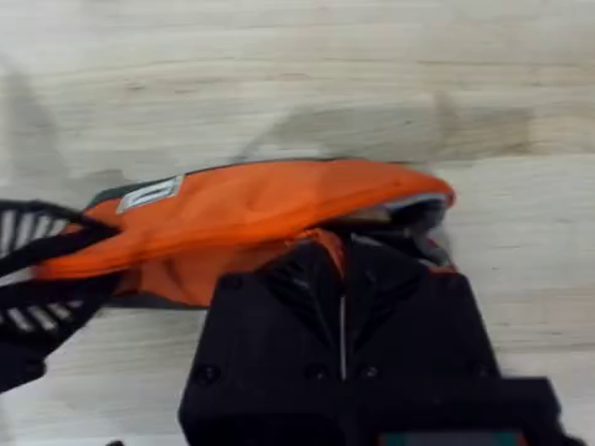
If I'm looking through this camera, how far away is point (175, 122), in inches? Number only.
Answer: 12.2
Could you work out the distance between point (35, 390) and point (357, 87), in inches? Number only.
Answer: 12.0
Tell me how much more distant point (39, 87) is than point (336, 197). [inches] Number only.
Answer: 4.1
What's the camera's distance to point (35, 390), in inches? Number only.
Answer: 13.1
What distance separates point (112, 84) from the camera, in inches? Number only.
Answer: 12.3
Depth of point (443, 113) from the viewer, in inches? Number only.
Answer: 11.6
